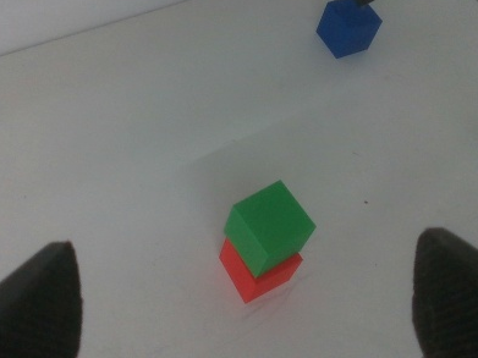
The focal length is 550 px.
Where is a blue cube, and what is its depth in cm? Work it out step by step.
Position in the image: (349, 26)
Edge pixels: (323, 17), (371, 41)
Size in the image = sqrt((371 - 323)^2 + (41 - 17)^2) = 54 px
True size ≈ 6.8 cm
Depth = focal length * true size / size in the image = 550 * 6.8 / 54 = 69.3 cm
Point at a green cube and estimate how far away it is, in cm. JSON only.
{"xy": [270, 227], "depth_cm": 42.2}
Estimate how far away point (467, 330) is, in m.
0.096
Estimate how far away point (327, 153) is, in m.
0.626
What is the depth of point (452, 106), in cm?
68.9
